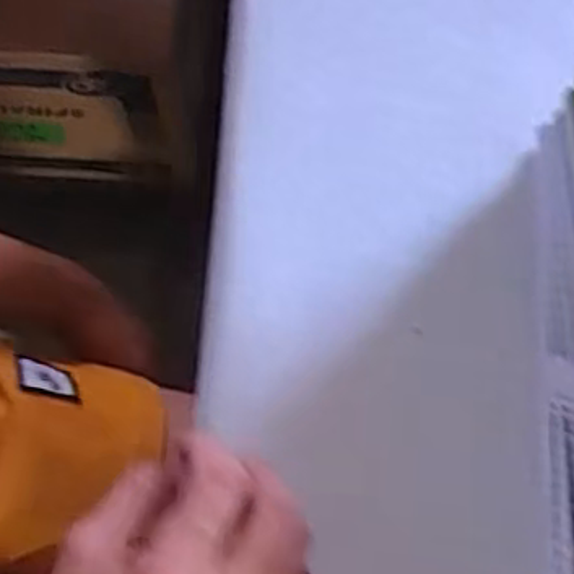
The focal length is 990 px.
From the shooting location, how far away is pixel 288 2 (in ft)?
1.57

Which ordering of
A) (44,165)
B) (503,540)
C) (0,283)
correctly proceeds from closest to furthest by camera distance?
(503,540) → (0,283) → (44,165)

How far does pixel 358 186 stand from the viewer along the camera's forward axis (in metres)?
0.44

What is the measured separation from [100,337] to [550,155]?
304 mm

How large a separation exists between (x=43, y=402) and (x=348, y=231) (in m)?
0.21

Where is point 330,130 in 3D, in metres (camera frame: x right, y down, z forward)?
(0.020, -0.071, 0.450)

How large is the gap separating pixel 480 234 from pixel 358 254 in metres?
0.05

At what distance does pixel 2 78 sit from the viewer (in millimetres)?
965

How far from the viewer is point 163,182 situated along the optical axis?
117.4cm

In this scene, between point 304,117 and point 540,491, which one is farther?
point 304,117

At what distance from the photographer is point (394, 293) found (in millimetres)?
422

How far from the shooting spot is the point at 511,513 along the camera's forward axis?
0.39 m

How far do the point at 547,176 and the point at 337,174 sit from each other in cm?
9.2

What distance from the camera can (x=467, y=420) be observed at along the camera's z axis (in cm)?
40.7

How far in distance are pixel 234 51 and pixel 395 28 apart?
7.7 cm

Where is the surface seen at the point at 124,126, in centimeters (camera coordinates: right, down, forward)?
(-17.4, -17.2, 105.8)

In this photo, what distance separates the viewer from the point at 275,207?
43.9 cm

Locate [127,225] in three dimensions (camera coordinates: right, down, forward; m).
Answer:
(-0.218, -0.085, 1.355)

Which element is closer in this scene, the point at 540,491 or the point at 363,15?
the point at 540,491

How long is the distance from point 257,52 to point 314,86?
0.112 feet

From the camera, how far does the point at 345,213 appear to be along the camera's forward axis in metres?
0.43

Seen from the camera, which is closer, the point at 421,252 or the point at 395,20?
the point at 421,252

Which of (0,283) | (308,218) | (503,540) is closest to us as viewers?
(503,540)
